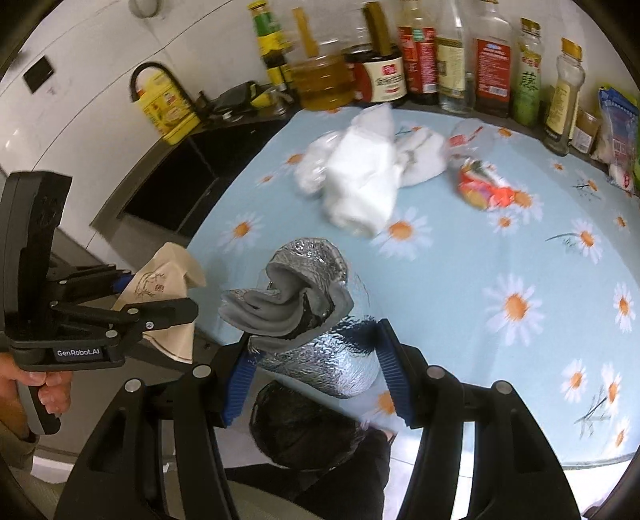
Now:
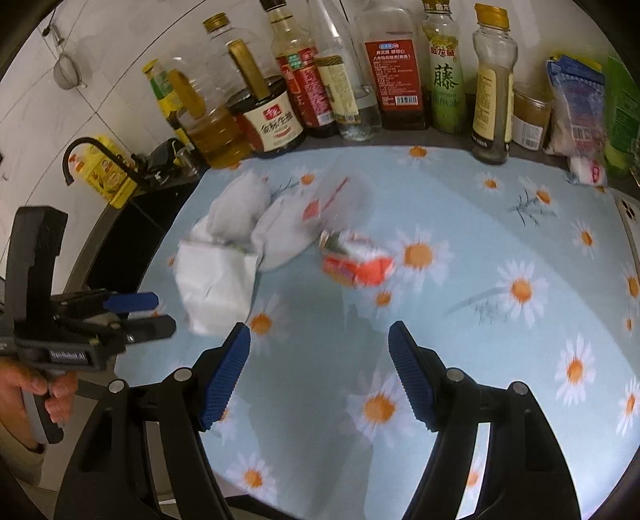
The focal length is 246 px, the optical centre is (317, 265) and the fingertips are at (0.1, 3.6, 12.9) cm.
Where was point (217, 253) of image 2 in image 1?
[383, 148]
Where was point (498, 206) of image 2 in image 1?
[565, 183]
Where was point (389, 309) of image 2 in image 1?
[510, 230]
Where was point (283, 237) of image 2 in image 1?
[429, 157]
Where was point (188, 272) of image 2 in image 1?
[349, 160]
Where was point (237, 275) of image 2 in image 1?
[391, 177]
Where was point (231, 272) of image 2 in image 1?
[388, 170]
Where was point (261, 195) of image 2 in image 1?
[393, 128]
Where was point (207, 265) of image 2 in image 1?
[370, 157]
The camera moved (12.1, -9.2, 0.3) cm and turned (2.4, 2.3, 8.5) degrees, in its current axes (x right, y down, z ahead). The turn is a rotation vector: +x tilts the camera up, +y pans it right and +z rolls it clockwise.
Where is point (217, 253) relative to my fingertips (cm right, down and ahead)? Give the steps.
In image 1: (383, 148)
Lens distortion: too large to triangulate
Depth by eye ≈ 19.4 cm
Right of the camera ≈ -8.3 cm
Down from the camera ≈ -1.0 cm
From the fingertips = (right, down, depth) − fingertips = (-8.3, -1.0, 19.4) − (0.1, 3.6, 12.9) = (-8.4, -4.6, 6.5) cm
Is that point where the fingertips would close? no
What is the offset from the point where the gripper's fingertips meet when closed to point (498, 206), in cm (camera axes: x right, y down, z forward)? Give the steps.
In image 1: (565, 183)
Lens distortion: too large to triangulate
Depth by eye ≈ 20.3 cm
Right of the camera ≈ 19.2 cm
Down from the camera ≈ -6.2 cm
From the fingertips = (right, down, depth) − fingertips = (19.2, -6.2, 20.3) − (0.1, 3.6, 12.9) = (19.1, -9.8, 7.4) cm
Is that point where the fingertips would close? no
